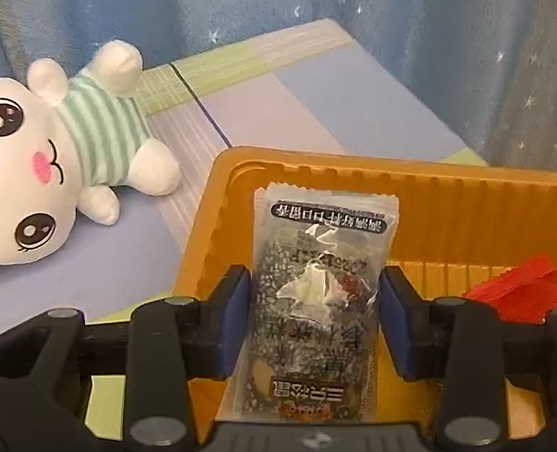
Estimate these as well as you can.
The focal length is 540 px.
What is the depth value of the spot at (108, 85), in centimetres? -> 34.8 cm
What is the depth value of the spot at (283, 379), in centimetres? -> 14.5 cm
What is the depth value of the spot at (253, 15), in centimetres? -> 54.4 cm
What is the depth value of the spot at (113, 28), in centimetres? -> 55.9 cm
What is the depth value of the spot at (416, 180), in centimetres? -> 30.2 cm
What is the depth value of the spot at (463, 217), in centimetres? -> 31.3 cm
